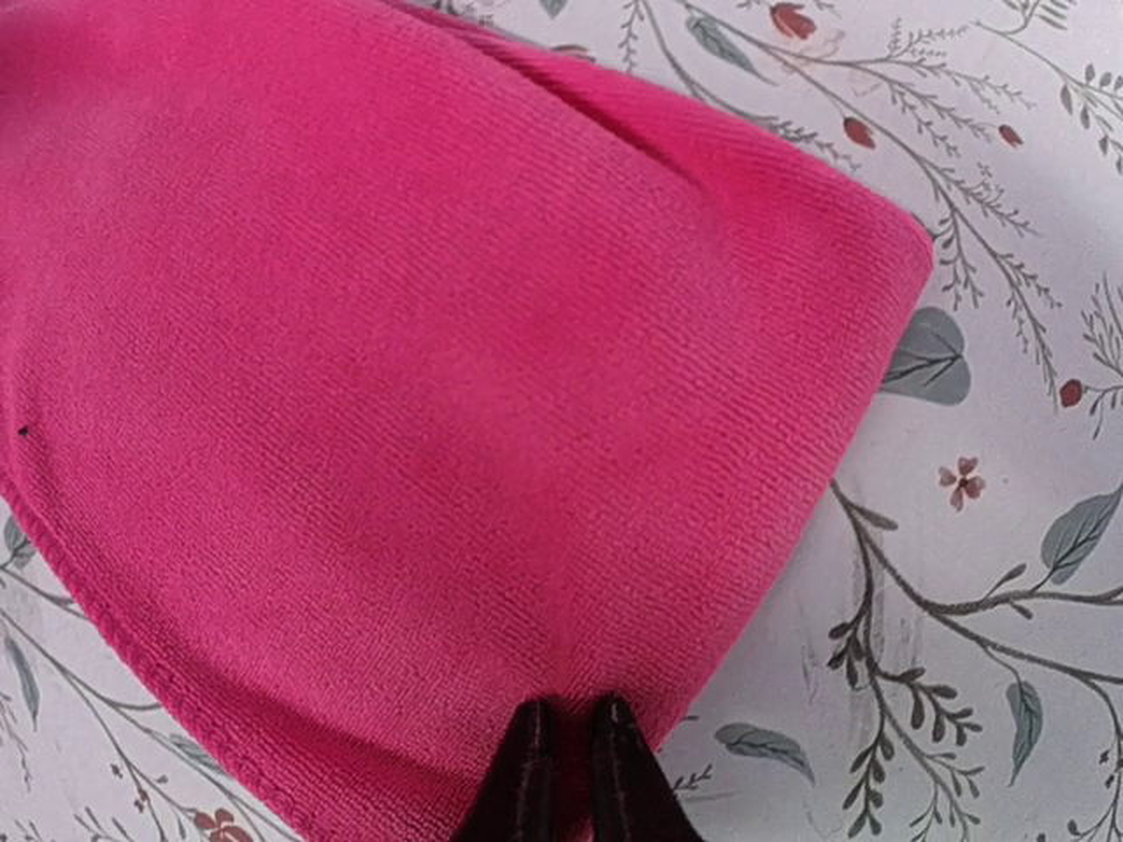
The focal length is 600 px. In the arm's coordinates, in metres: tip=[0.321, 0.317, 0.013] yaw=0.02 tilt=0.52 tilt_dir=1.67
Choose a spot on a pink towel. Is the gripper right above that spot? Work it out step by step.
Pink towel: pixel (443, 358)
Spot straight below the gripper: (572, 722)
Error right in the image: about -0.020 m
Error up in the image: about 0.062 m
Image right, in the arm's axes = (cos(yaw), sin(yaw)) = (cos(0.02), sin(0.02)) = (1.000, 0.020)
Image up, in the arm's axes = (-sin(yaw), cos(yaw)) = (-0.020, 1.000)
Move = error right * image right + error up * image up = -0.020 * (1.000, 0.020) + 0.062 * (-0.020, 1.000) = (-0.021, 0.062) m
New position = tip + move = (0.321, 0.317) + (-0.021, 0.062) = (0.300, 0.379) m
Distance to move = sqrt((-0.021)^2 + 0.062^2) = 0.065 m
Lined up (within 0.02 m)? 0.065 >= 0.02, so no
